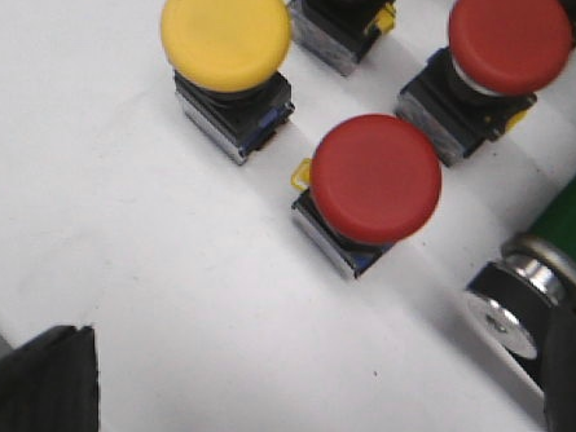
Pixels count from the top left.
What's the depth to the white table near (74,168)?
A. 2.5 inches B. 1.2 inches C. 4.9 inches D. 9.9 inches

D.

In this picture, how far from the camera is point (379,333)?
A. 17.4 inches B. 5.2 inches C. 9.5 inches D. 2.9 inches

C.

quick q: point (434,345) under 4.1 inches from the cam?
A. No B. Yes

A.

